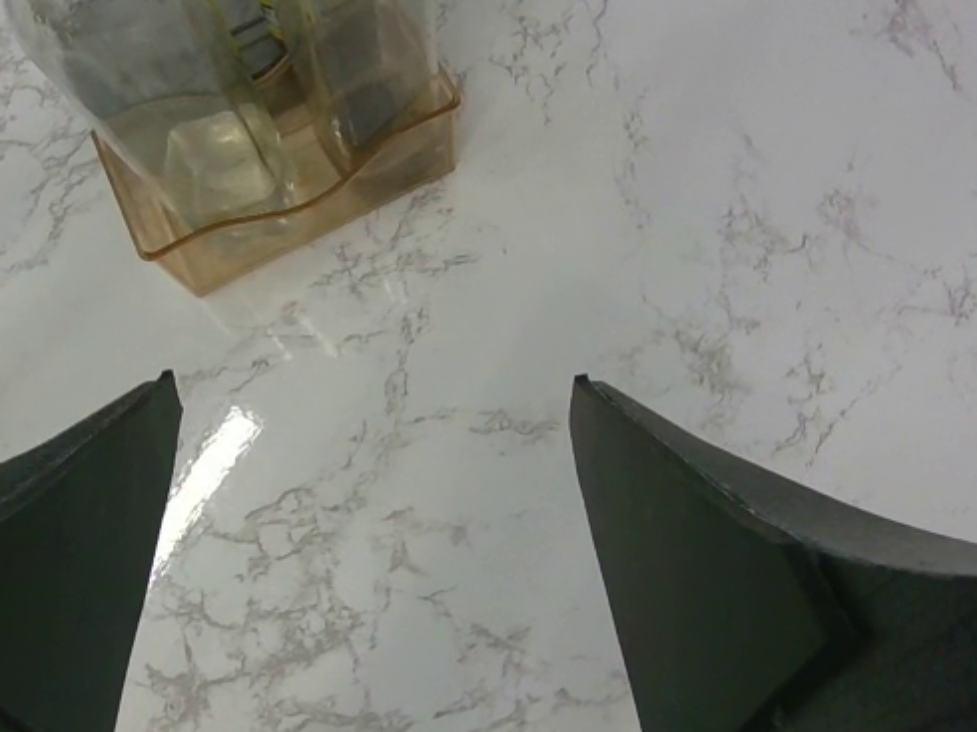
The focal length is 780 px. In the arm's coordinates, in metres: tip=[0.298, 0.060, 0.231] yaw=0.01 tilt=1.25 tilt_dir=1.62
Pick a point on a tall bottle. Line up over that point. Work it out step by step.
Tall bottle: at (108, 0)
Spot straight below the gripper: (430, 524)
Error right in the picture ≈ -0.084 m
Error up in the picture ≈ 0.135 m
Picture right, in the arm's axes = (cos(yaw), sin(yaw)) = (cos(0.01), sin(0.01)) = (1.000, 0.010)
Picture up, in the arm's axes = (-sin(yaw), cos(yaw)) = (-0.010, 1.000)
Move = error right × picture right + error up × picture up = -0.084 × (1.000, 0.010) + 0.135 × (-0.010, 1.000) = (-0.085, 0.134) m
New position = tip + move = (0.298, 0.060) + (-0.085, 0.134) = (0.213, 0.194) m
Length of the move = √((-0.085)² + 0.134²) = 0.159 m
Lined up to begin with (within 0.02 m)? 0.159 ≥ 0.02, so no
